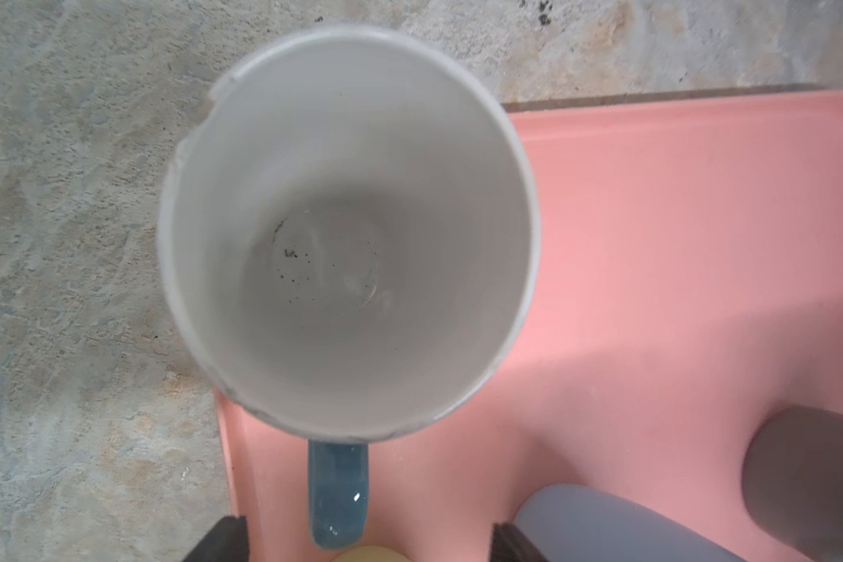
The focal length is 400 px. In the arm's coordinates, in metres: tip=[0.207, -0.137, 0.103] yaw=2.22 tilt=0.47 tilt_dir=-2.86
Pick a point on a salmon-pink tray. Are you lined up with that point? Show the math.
Salmon-pink tray: pixel (709, 309)
Where the gripper would land: (356, 515)
Error right in the image ≈ 0.218 m
Error up in the image ≈ 0.046 m
Image right, in the arm's axes = (cos(yaw), sin(yaw)) = (cos(2.22), sin(2.22)) = (-0.605, 0.797)
Image up, in the arm's axes = (-sin(yaw), cos(yaw)) = (-0.797, -0.605)
Move = error right × image right + error up × image up = 0.218 × (-0.605, 0.797) + 0.046 × (-0.797, -0.605) = (-0.169, 0.146) m
New position = tip + move = (0.207, -0.137) + (-0.169, 0.146) = (0.038, 0.009) m
Length of the move = √((-0.169)² + 0.146²) = 0.223 m
Lined up (within 0.02 m)? 0.223 ≥ 0.02, so no
